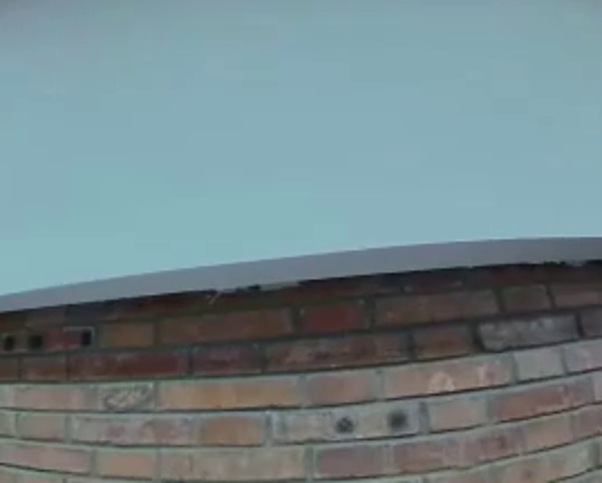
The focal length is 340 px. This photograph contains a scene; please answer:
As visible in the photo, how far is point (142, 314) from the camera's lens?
541 millimetres

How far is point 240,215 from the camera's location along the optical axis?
0.486 meters

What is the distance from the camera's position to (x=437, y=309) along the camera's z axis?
1.935 feet

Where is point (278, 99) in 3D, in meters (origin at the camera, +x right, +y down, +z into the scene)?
(-0.029, -0.246, 0.599)

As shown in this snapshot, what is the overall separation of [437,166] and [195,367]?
1.622 feet

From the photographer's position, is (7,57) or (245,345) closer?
(245,345)

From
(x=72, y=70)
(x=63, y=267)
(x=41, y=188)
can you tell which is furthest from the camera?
(x=72, y=70)

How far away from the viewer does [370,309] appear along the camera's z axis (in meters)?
0.579

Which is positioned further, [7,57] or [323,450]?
[7,57]

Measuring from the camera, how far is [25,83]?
2.108 ft

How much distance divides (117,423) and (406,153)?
641 mm

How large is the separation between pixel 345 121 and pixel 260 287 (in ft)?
1.003

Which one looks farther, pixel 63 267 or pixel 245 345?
pixel 245 345

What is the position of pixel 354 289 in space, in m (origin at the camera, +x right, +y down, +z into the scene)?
(0.091, 0.079, 0.593)

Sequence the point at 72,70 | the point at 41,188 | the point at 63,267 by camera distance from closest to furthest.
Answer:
the point at 63,267 < the point at 41,188 < the point at 72,70

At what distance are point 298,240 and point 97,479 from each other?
509 millimetres

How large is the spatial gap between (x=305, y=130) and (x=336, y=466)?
0.521m

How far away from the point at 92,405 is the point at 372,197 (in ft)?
1.853

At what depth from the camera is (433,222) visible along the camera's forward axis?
1.654ft

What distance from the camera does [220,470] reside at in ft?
1.436

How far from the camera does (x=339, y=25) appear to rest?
717 mm

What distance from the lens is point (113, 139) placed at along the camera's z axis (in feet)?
1.804

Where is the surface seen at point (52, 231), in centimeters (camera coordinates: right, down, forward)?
(-39.5, -3.4, 45.7)
